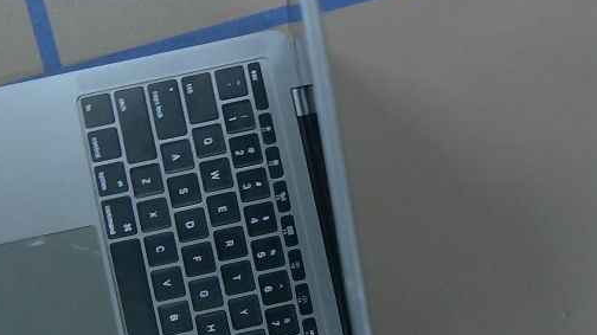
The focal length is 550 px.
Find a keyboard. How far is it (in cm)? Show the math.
Position in the image: (187, 166)
Opposite edges: (114, 278), (299, 240)
Size in pixels = √((299 - 114)² + (278 - 240)²) = 189 px
Real size ≈ 10.0 cm
Distance from the camera = focal length × real size / size in pixels = 550 × 10.0 / 189 = 29.1 cm
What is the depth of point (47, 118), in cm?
29.6
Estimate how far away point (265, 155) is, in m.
0.300
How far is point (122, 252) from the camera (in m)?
0.293
